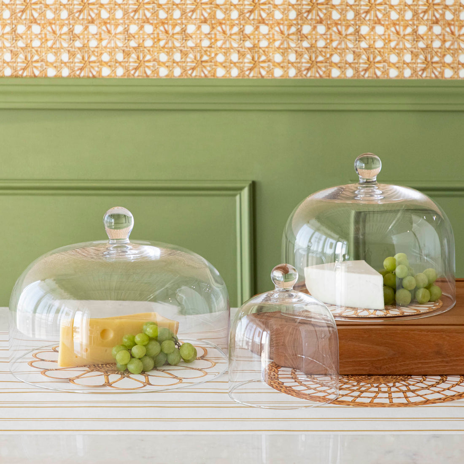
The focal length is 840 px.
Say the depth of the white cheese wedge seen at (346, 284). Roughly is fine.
I'd estimate 124 centimetres.
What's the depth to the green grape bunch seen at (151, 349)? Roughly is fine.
It's about 115 centimetres away.
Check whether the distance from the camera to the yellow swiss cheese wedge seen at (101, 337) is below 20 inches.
no
